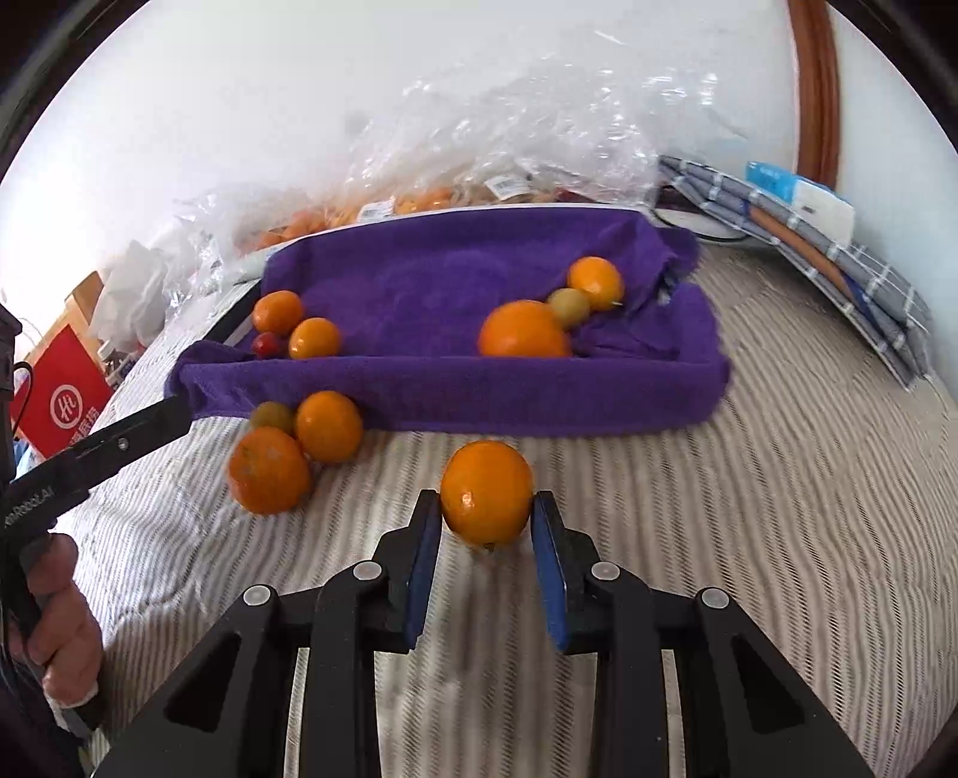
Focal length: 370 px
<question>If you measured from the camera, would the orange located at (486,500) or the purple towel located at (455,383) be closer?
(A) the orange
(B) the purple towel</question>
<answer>(A)</answer>
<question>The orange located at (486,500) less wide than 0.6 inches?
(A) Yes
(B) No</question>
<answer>(B)</answer>
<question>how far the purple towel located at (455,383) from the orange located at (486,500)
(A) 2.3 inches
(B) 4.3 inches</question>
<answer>(A)</answer>
